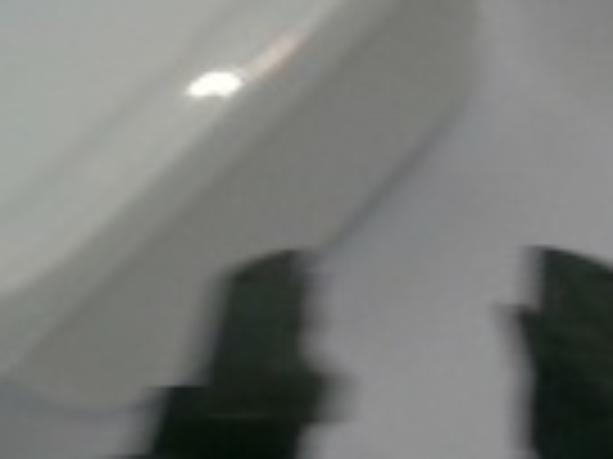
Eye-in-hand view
### What depth would a depth sensor at the camera report for point [465, 302]? I need it in metres. Just the number.
0.184

### Can you tell how far point [469, 456] is from the camera? I need it in metres. Just the number.
0.171

### Please compute the straight-line distance between point [583, 184] and point [519, 165]. I need it in metres. Just the number.
0.013

### What's the z-distance of point [333, 297] from the camera? I need it in metres. Just the number.
0.190

